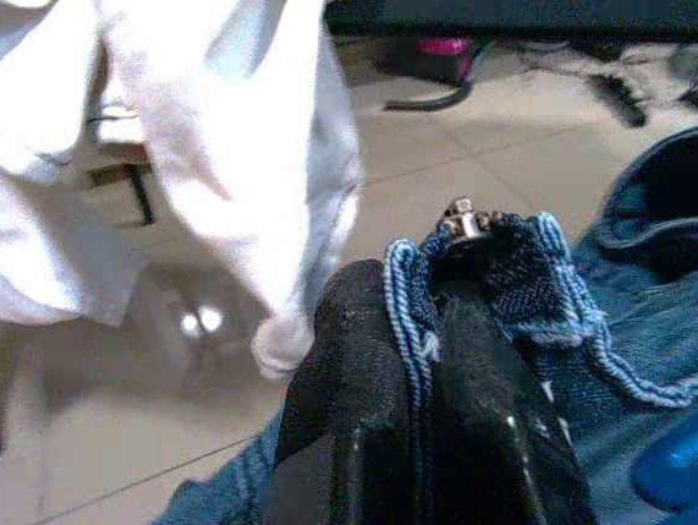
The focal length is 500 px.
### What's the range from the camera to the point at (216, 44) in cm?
~16.5 cm

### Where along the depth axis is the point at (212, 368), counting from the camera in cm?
~93.2 cm

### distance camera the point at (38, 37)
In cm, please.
~20.0 cm

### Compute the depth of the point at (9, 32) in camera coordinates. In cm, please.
~19.9 cm

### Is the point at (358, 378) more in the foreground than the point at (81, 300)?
yes

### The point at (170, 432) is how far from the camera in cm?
~85.6 cm

